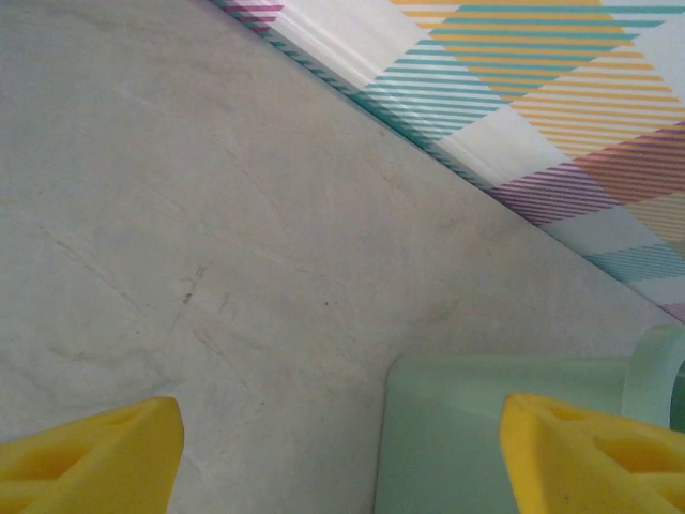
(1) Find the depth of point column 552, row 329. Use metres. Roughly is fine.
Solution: The depth is 0.45 metres.
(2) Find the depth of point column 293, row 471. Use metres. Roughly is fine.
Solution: The depth is 0.28 metres.
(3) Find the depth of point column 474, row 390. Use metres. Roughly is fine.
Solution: The depth is 0.25 metres.
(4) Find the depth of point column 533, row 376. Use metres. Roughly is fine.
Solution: The depth is 0.22 metres.
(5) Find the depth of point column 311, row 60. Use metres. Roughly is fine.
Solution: The depth is 0.34 metres.
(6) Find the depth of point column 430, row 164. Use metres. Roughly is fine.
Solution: The depth is 0.38 metres.
